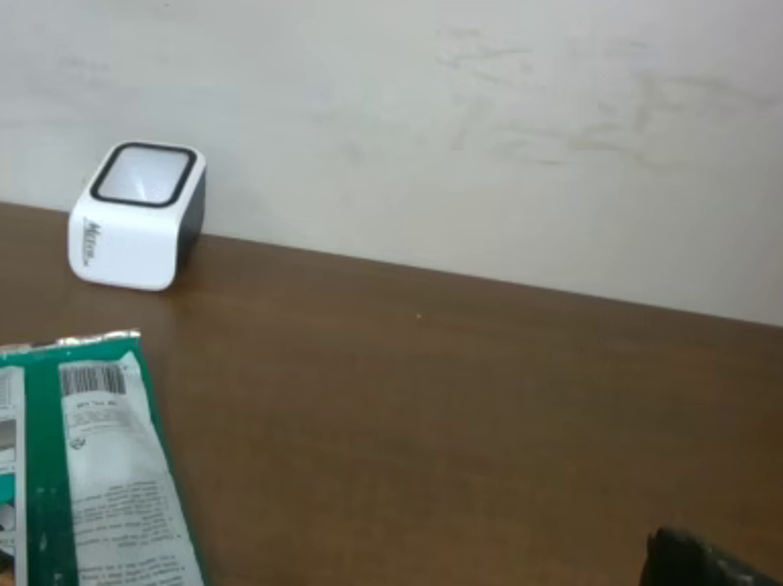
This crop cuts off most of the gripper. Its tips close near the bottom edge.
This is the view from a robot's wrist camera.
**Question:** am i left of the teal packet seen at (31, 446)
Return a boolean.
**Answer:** false

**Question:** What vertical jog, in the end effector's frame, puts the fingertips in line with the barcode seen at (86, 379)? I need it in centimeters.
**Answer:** 12.8 centimeters down

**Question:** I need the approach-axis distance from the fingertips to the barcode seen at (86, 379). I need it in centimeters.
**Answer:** 27.6 centimeters

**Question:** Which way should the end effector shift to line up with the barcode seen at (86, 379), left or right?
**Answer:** left

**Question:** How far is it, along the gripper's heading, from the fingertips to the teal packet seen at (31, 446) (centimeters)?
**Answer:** 21.2 centimeters

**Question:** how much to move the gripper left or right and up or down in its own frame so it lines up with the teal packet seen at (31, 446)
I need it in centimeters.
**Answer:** 14.1 centimeters to the left / 13.1 centimeters down

